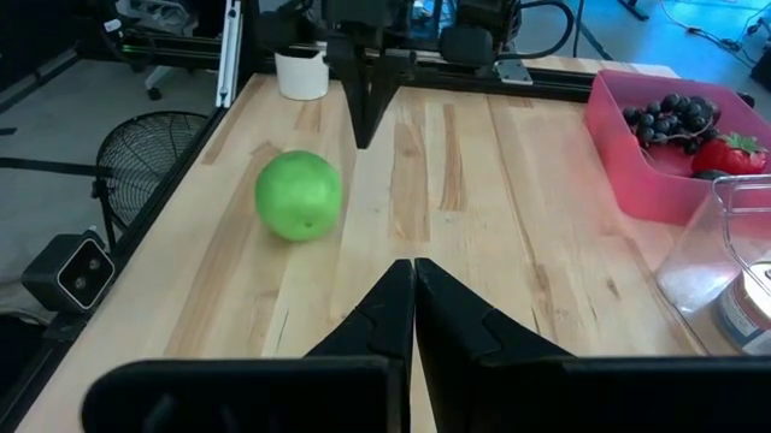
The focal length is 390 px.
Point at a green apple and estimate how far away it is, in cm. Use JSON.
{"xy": [298, 188], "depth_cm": 33.3}
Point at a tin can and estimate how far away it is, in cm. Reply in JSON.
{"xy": [742, 306], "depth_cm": 31.6}
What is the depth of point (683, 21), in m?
3.557
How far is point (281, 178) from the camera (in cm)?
33.5
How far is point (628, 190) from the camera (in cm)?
43.4
